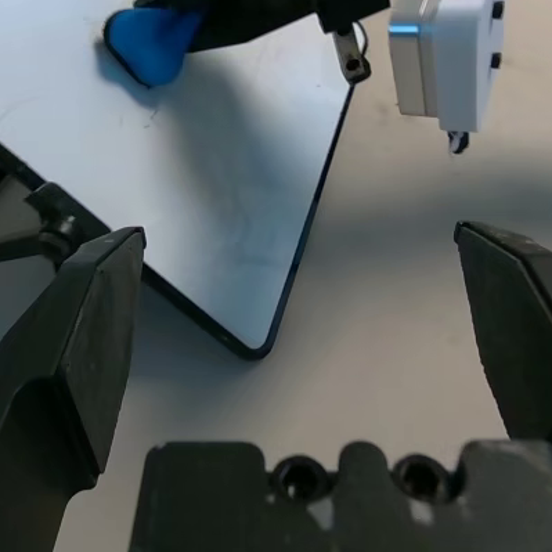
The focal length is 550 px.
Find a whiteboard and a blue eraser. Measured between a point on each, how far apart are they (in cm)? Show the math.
Whiteboard: pixel (209, 161), depth ≈ 14.0 cm
Blue eraser: pixel (151, 39), depth ≈ 12.3 cm
Gap across the image ≈ 2.8 cm
Depth gap = 14.0 - 12.3 = 1.7 cm
Total distance = sqrt(gap across the image^2 + depth gap^2) = sqrt(2.8^2 + 1.7^2) = 3.3 cm
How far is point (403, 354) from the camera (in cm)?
14.2
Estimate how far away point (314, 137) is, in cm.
17.8
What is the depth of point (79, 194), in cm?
10.9
